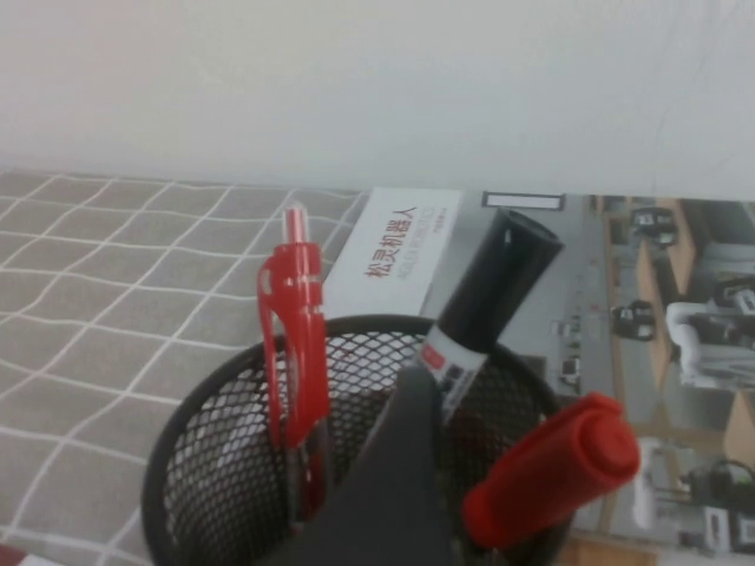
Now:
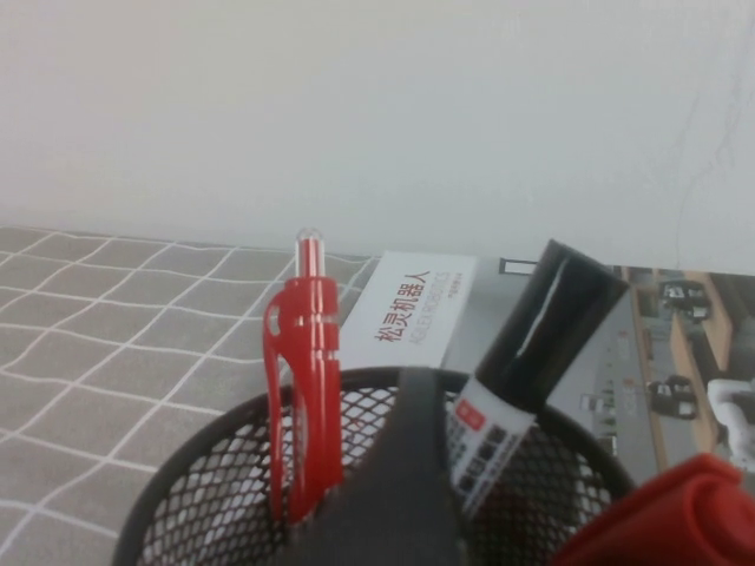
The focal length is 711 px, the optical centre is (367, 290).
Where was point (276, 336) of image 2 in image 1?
[269, 295]
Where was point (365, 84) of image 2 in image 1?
[348, 21]
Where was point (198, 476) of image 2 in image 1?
[209, 413]
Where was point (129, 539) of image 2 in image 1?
[155, 467]
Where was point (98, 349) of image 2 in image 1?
[109, 291]
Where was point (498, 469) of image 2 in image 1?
[457, 399]
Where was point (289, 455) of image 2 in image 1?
[284, 393]
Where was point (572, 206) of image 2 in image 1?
[553, 137]
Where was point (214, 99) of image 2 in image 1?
[201, 40]
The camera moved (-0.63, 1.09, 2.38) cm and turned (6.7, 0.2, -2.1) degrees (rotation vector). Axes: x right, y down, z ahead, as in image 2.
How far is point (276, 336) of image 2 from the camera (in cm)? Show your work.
In image 1: (269, 295)
Lens distortion: small
Without the rotation = (269, 295) rotated by (-6.7, -0.2, 2.1) degrees = (264, 375)
Shift in y = 375 - 336 = 39 px
Pixels from centre = 375 - 290 = 85 px
Depth = (focal length × move down - pixels from centre × move ahead) / shift = (711 × 1.09 - 85 × 2.38) / 39 = (774.99 - 202.3) / 39 = 572.69 / 39 = 14.7 cm
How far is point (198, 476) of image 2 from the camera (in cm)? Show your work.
In image 1: (209, 413)
Lens distortion: small
Without the rotation = (209, 413) rotated by (-6.7, -0.2, 2.1) degrees = (196, 495)
Shift in y = 495 - 476 = 19 px
Pixels from centre = 495 - 290 = 205 px
Depth = (focal length × move down - pixels from centre × move ahead) / shift = (711 × 1.09 - 205 × 2.38) / 19 = (774.99 - 487.9) / 19 = 287.09 / 19 = 15.1 cm
